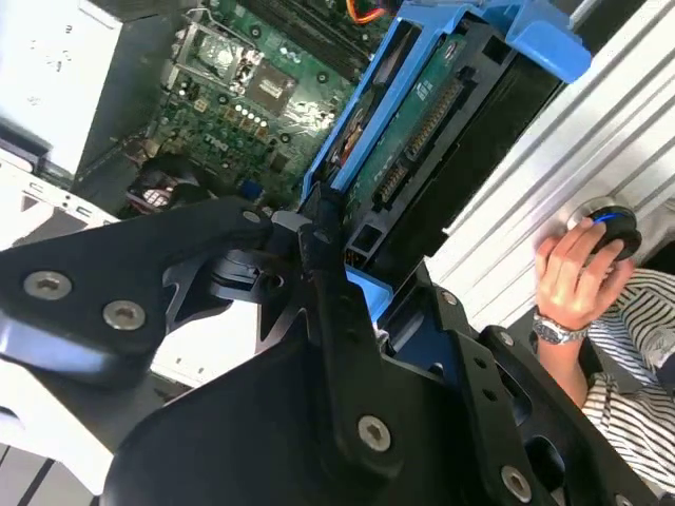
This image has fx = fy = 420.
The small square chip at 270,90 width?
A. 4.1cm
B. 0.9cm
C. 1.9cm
A. 4.1cm
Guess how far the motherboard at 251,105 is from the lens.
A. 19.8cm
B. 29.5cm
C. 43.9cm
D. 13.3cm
C. 43.9cm
